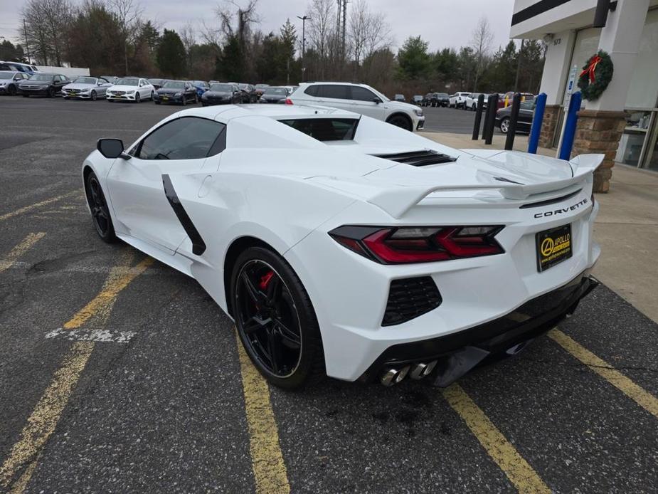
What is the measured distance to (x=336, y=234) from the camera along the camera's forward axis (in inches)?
73.6

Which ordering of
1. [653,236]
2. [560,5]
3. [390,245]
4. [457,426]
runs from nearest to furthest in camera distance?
[390,245]
[457,426]
[653,236]
[560,5]

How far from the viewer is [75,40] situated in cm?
5366

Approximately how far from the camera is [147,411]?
2.24m

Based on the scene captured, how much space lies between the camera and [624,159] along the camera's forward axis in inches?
406

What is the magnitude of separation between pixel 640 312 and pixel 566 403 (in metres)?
1.51

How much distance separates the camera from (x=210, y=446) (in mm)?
2027

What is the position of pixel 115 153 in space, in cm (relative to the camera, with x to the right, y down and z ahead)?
(-180, -79, 386)

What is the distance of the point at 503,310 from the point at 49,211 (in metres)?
5.60

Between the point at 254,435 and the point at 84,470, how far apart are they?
70 centimetres

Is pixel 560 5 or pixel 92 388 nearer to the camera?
pixel 92 388

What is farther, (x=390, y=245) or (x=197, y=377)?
(x=197, y=377)

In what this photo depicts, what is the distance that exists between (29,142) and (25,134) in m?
1.69

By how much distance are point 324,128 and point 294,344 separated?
1.78 m

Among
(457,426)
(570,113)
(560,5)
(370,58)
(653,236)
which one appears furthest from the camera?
(370,58)

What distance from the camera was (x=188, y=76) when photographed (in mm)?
64375

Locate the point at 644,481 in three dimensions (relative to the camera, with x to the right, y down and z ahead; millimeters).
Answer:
(1288, 958, 1874)

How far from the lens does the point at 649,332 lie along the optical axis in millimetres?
3080

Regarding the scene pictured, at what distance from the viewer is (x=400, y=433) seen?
6.98 feet

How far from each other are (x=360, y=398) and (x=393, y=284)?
88 cm

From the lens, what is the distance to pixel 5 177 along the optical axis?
7.38 meters

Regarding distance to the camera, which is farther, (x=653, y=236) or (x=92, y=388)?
(x=653, y=236)

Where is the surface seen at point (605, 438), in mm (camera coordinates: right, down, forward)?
(1273, 882, 2109)
